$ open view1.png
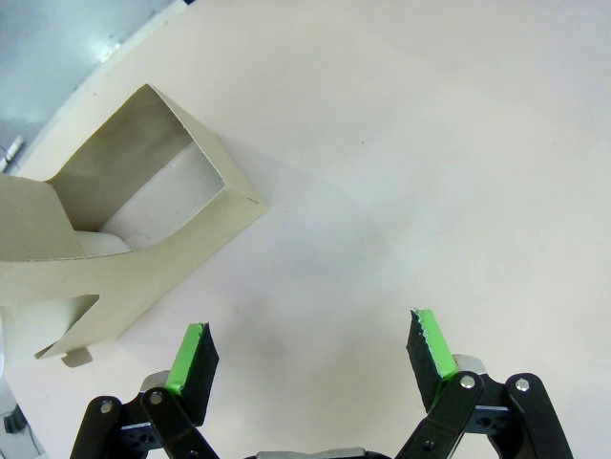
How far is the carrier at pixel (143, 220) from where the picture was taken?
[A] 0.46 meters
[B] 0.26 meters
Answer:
B
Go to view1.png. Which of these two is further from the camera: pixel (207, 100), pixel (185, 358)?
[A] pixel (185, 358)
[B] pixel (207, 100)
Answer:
B
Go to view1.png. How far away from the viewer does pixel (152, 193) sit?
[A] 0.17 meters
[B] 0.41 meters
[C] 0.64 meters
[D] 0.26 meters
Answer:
D
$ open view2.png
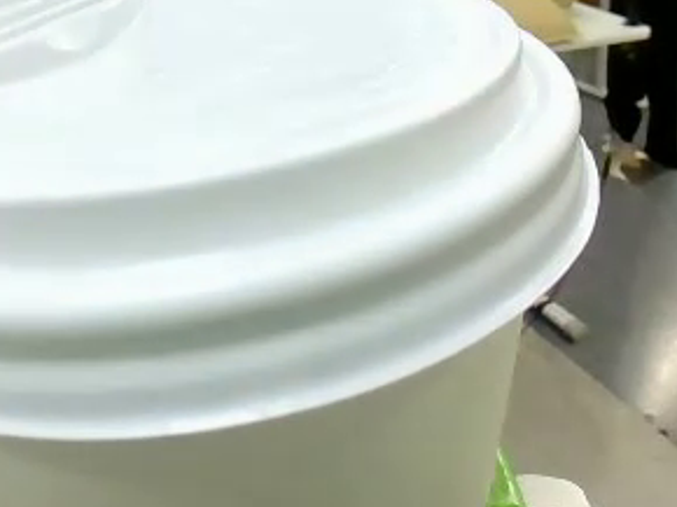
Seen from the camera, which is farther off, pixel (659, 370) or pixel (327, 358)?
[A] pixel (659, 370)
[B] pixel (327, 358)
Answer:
A
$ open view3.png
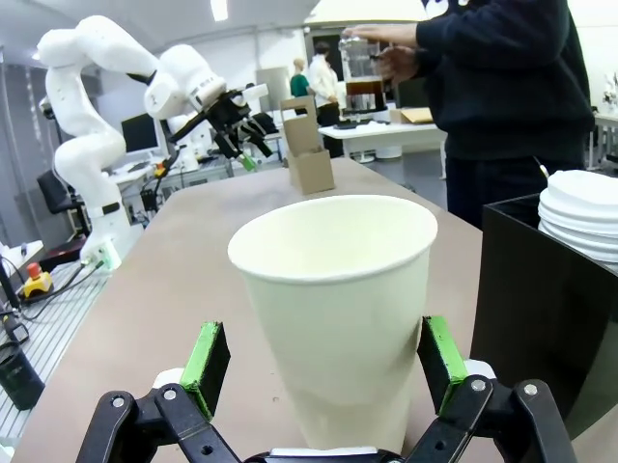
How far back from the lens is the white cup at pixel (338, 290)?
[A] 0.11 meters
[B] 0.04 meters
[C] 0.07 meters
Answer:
A
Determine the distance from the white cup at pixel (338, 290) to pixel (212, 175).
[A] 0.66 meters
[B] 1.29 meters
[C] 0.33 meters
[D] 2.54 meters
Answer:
D
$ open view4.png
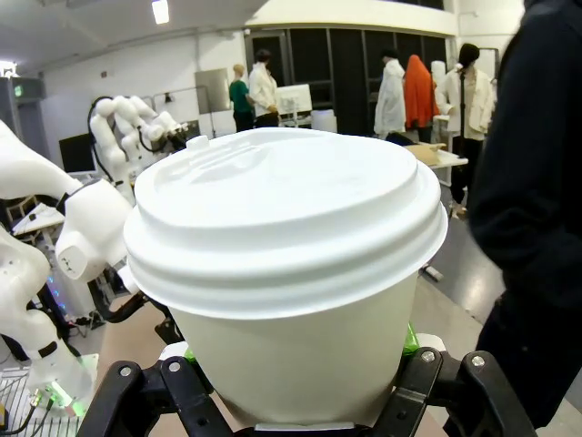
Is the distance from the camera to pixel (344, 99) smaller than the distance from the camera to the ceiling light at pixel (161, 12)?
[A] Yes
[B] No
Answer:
B
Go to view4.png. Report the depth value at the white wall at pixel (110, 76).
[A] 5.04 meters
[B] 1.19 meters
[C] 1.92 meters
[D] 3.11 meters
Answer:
A
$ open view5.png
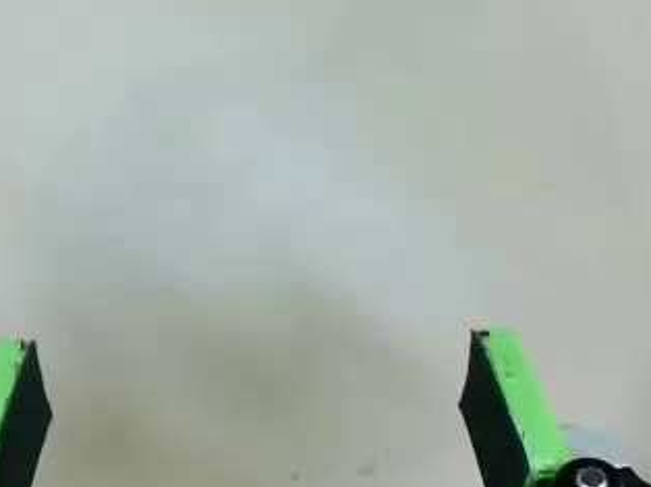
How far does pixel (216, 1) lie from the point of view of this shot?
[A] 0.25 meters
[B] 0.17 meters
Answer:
A
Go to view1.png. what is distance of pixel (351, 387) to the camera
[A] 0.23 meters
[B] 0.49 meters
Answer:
A
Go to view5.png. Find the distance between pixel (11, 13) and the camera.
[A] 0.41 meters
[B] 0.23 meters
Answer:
B
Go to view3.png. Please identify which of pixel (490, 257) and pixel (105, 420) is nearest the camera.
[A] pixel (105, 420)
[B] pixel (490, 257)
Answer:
A
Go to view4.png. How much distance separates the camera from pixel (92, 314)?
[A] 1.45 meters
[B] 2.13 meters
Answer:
B
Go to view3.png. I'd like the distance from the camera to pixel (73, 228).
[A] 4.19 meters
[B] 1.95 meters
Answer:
A
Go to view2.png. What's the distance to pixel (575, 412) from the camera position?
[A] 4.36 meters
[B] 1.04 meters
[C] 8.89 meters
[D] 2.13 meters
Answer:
D
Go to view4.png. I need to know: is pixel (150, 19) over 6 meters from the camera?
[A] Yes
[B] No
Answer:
B
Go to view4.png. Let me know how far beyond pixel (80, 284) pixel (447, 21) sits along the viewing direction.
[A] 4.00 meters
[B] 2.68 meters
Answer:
A
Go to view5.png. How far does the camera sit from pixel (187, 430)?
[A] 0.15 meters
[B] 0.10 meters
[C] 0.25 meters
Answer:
C
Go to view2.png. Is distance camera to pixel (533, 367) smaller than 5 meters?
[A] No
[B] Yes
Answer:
B
